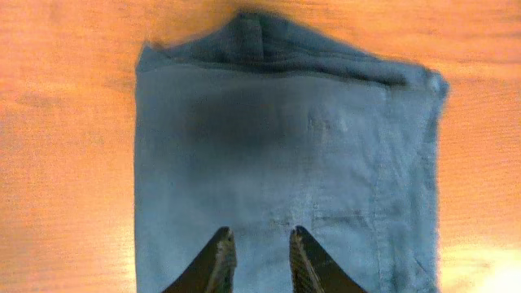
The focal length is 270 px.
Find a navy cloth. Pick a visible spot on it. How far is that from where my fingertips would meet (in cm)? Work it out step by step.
Where the fingertips would meet: at (259, 240), depth ≈ 9.5 cm
Navy cloth: at (286, 124), depth ≈ 23.0 cm
Forward = object depth − fingertip depth = 23.0 − 9.5 = 13.5 cm
Right of the fingertips ≈ 2.2 cm
Down from the fingertips ≈ -5.3 cm
Total distance = √(forward² + right² + down²) = √(13.5² + 2.2² + (-5.3)²) = 14.7 cm
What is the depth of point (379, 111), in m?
0.248
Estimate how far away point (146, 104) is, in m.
0.214
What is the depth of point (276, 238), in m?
0.224
